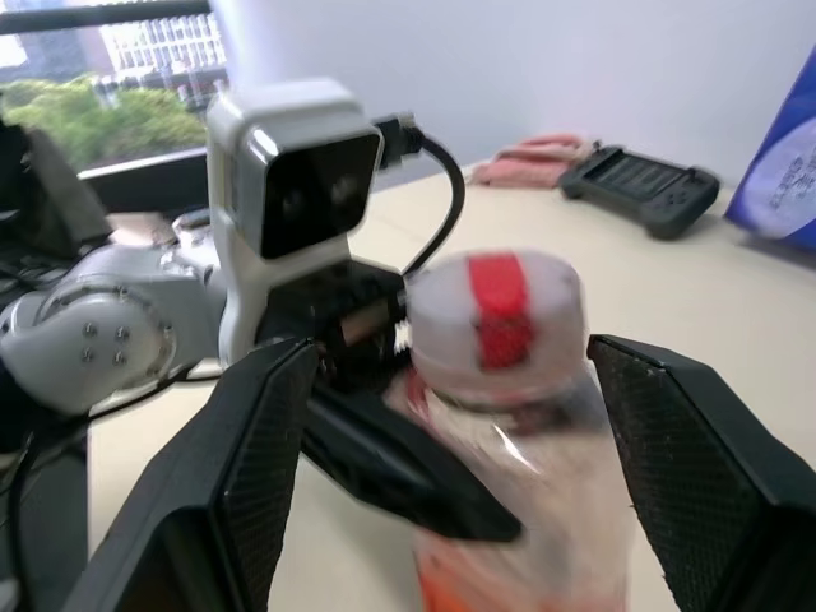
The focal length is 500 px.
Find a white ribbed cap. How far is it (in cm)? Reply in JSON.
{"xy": [553, 338], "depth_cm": 9.8}
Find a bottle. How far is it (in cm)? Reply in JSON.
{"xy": [502, 388], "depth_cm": 10.0}
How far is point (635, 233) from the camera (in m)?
0.567
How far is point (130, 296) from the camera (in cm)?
20.5
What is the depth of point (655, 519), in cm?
7.7
